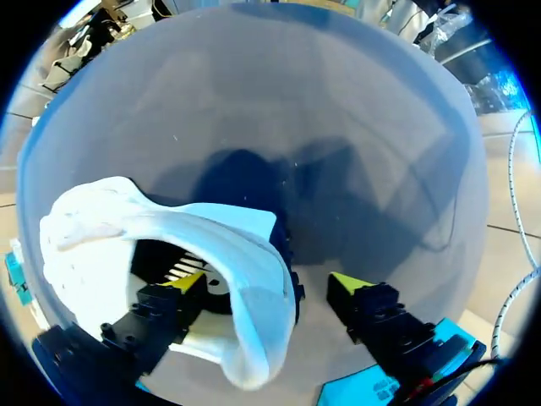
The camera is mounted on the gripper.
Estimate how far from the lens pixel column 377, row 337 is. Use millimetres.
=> Around 44 millimetres.
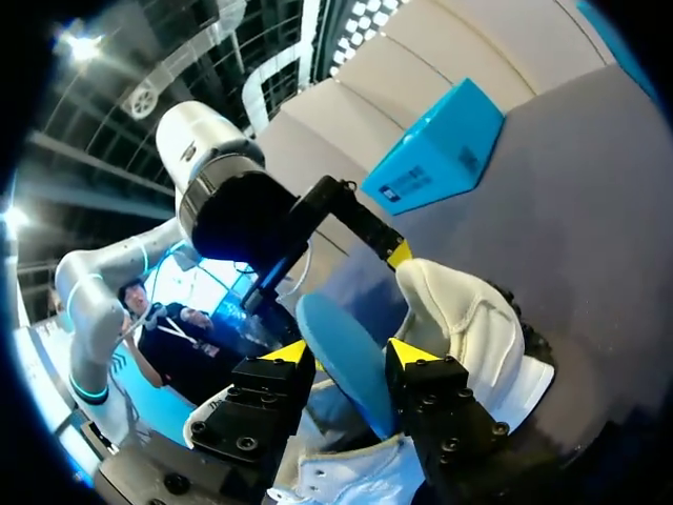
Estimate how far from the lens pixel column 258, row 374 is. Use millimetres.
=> Around 73 millimetres.
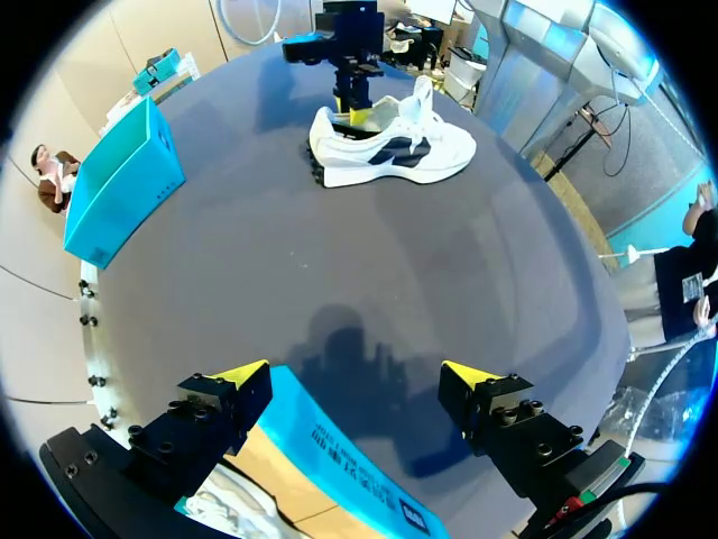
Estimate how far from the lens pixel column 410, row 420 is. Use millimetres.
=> Around 266 millimetres.
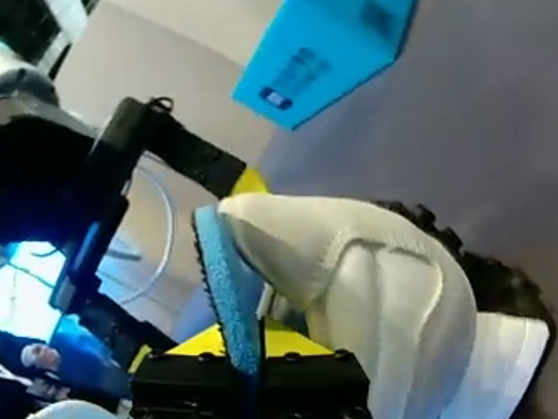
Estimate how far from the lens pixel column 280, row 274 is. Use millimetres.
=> Around 101 millimetres.
